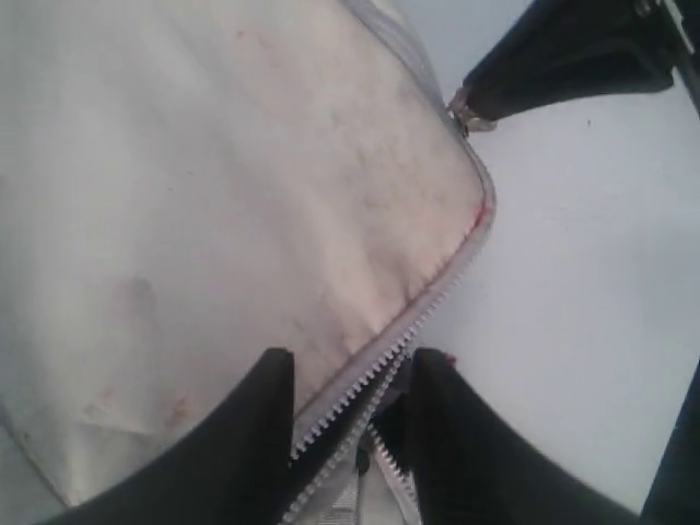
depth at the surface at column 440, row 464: 9 centimetres
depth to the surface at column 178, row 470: 7 centimetres
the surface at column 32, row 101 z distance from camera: 20 centimetres
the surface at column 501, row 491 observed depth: 7 centimetres
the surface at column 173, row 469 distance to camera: 7 centimetres
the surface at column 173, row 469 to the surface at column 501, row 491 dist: 4 centimetres
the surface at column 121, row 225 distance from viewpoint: 20 centimetres
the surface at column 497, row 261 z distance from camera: 38 centimetres
